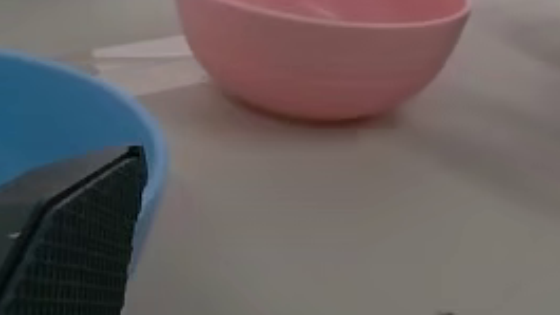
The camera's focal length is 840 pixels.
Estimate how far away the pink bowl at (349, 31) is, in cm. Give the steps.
True span ≈ 11.6 cm
Edge pixels: (184, 31), (461, 31)
Span in the image = 461 - 184 = 277 px
Depth = focal length · true span / span in the image = 840 · 11.6 / 277 = 35.2 cm
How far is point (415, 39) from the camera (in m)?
0.333
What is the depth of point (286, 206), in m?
0.294
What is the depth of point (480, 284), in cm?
26.5
